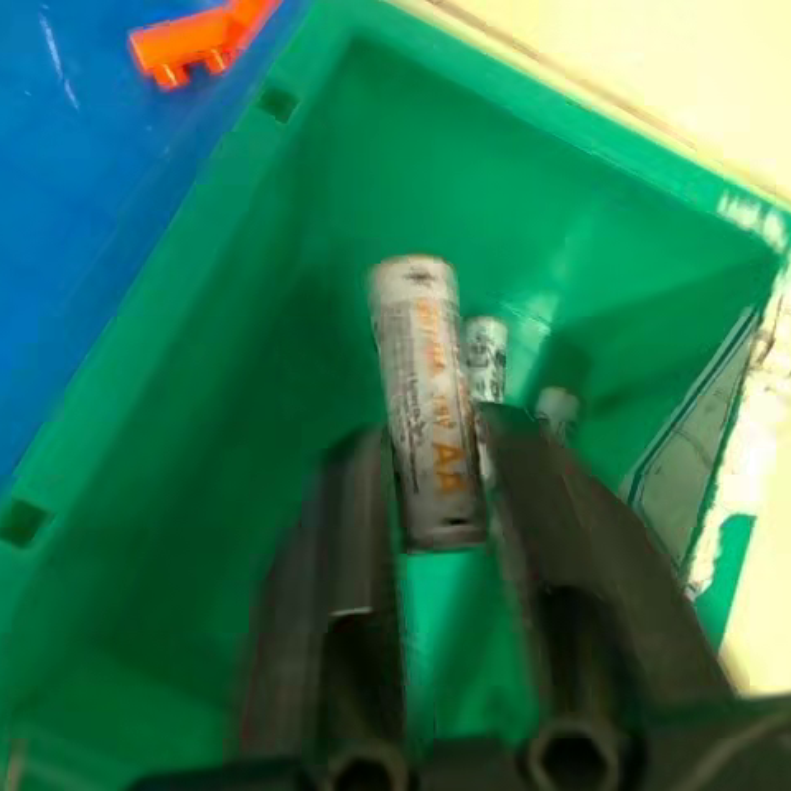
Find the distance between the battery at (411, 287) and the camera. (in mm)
Depth: 109 millimetres.
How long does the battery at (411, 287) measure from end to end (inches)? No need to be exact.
I'd say 2 inches.
